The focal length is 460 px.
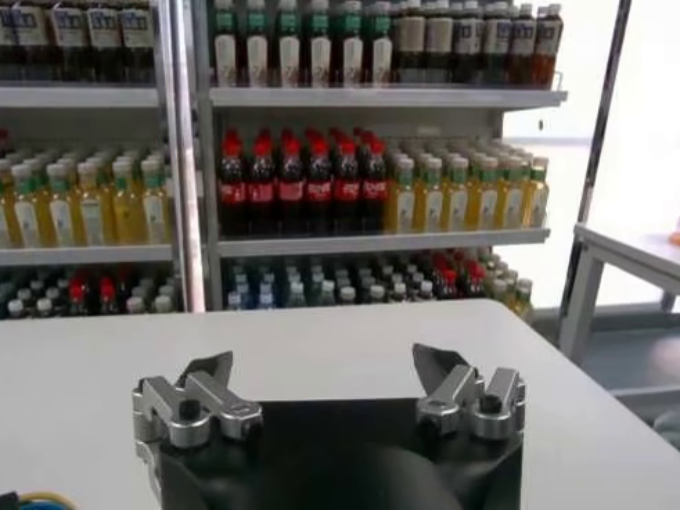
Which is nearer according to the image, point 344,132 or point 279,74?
point 279,74

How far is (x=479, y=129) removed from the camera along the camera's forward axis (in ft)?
5.02

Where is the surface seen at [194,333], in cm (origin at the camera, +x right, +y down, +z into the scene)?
(-18.0, 9.6, 55.4)

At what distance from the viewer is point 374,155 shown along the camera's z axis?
3.763 ft

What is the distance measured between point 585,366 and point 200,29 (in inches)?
74.89

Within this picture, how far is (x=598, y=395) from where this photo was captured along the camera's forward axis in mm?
469

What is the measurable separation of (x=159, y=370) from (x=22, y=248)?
82.1 centimetres

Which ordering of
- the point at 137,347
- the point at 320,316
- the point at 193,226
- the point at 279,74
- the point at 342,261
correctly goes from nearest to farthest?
the point at 137,347
the point at 320,316
the point at 193,226
the point at 279,74
the point at 342,261

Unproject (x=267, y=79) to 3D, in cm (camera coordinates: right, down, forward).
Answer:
(-17.3, -41.7, 108.9)

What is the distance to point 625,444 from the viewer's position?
1.329ft

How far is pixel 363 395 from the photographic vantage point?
1.503 ft

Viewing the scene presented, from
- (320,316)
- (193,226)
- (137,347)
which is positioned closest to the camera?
(137,347)

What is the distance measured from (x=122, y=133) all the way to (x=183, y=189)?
525 mm

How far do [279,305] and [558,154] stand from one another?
1.23m

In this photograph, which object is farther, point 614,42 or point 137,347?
point 614,42

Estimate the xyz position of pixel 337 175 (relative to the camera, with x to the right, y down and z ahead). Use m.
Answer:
(-0.009, -0.197, 1.146)

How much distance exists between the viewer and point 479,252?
57.45 inches

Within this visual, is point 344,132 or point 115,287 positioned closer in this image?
point 115,287

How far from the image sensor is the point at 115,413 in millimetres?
413

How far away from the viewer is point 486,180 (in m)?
1.21

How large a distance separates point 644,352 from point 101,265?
2.21 meters

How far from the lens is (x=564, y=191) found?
5.981 feet

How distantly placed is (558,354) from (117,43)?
106.1 centimetres
